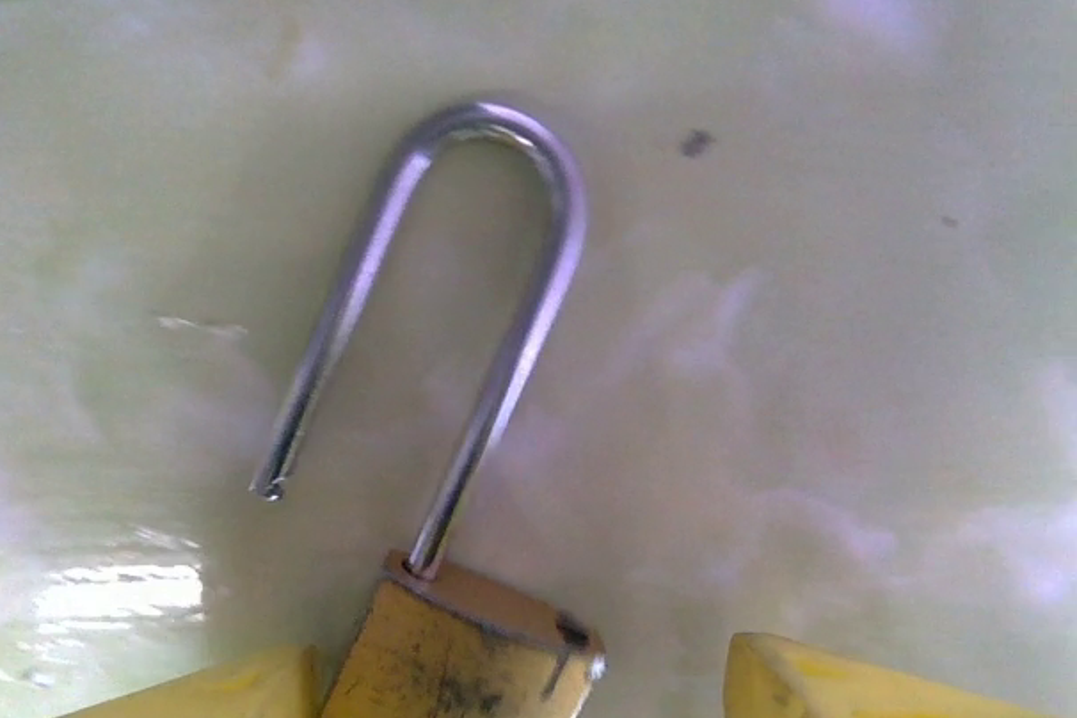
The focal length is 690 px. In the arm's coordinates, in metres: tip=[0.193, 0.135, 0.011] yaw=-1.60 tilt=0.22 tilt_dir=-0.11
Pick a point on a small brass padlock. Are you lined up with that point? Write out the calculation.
Small brass padlock: pixel (455, 704)
Where the gripper would land: (526, 673)
Gap right in the image ≈ -0.008 m
Gap up in the image ≈ 0.002 m
Image right, in the arm's axes = (cos(yaw), sin(yaw)) = (cos(-1.60), sin(-1.60)) = (-0.029, -1.000)
Image up, in the arm's axes = (-sin(yaw), cos(yaw)) = (1.000, -0.029)
Move = gap right × image right + gap up × image up = -0.008 × (-0.029, -1.000) + 0.002 × (1.000, -0.029) = (0.002, 0.008) m
Target = tip + move = (0.193, 0.135) + (0.002, 0.008) = (0.195, 0.143) m
Length of the move = √(0.002² + 0.008²) = 0.008 m
Lined up (within 0.02 m)? 0.008 < 0.02, so yes
